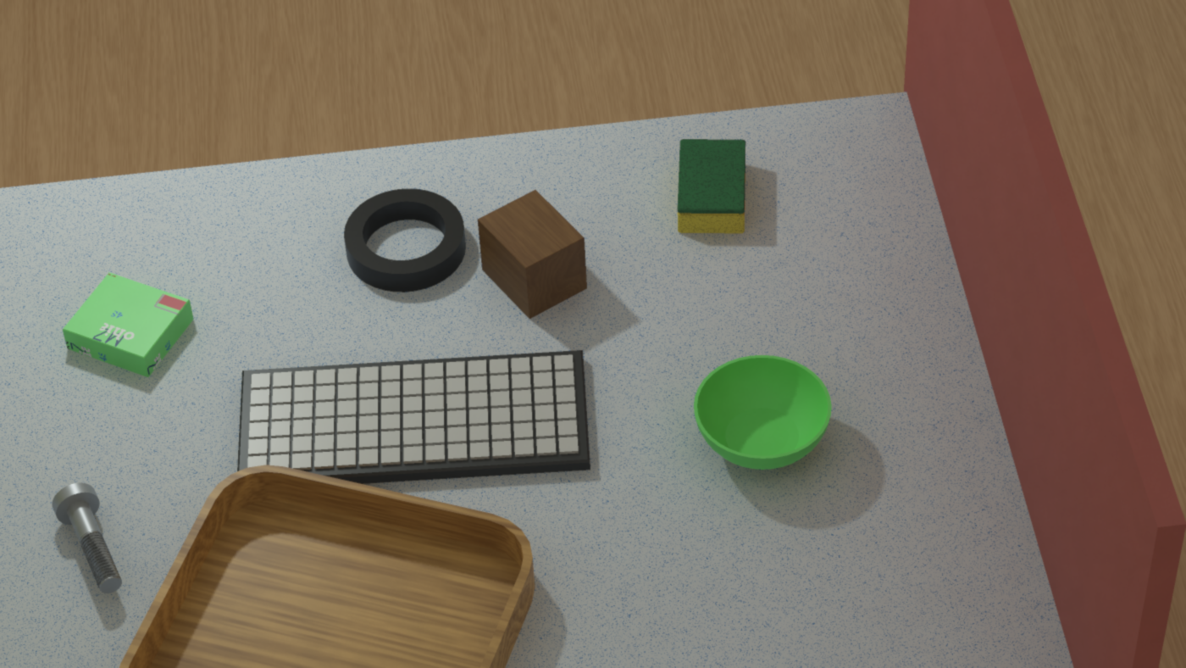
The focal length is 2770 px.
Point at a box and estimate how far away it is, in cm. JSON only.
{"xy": [128, 324], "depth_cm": 246.6}
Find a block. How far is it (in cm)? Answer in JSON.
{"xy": [532, 253], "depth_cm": 245.3}
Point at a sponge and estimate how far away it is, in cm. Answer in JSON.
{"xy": [712, 186], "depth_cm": 255.2}
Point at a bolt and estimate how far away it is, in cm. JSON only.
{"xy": [80, 515], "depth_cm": 231.6}
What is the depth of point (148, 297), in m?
2.487
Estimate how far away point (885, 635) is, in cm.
223.9
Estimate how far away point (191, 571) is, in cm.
228.7
